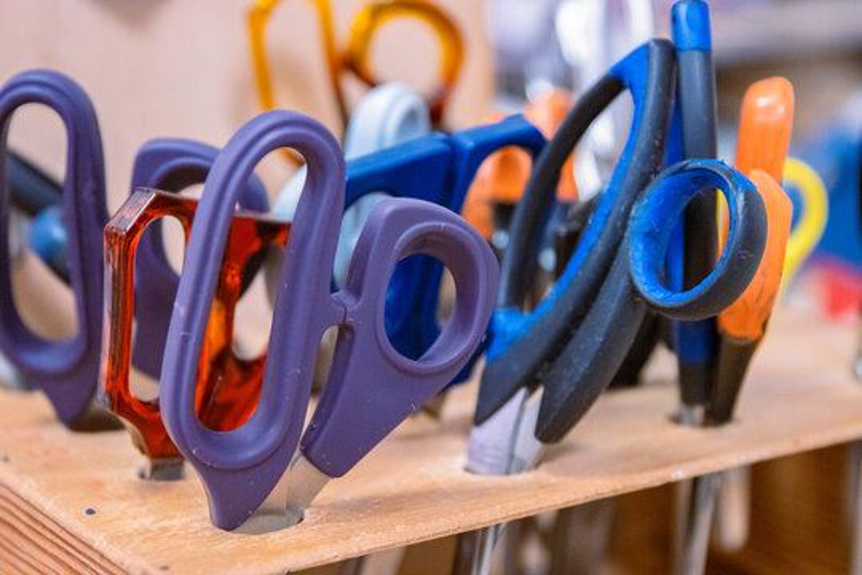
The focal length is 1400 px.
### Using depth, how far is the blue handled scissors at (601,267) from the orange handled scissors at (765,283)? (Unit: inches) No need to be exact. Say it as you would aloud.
Two inches.

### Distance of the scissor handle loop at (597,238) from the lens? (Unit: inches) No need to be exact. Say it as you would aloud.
Fifteen inches.

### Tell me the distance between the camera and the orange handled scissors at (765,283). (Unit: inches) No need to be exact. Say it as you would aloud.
Fifteen inches.

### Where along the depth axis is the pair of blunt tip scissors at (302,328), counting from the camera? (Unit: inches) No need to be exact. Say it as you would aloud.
Thirteen inches.

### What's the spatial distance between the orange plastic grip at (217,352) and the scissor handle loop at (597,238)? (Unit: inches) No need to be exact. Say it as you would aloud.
Four inches.

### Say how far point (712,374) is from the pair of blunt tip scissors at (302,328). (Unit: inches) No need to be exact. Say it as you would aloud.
Six inches.

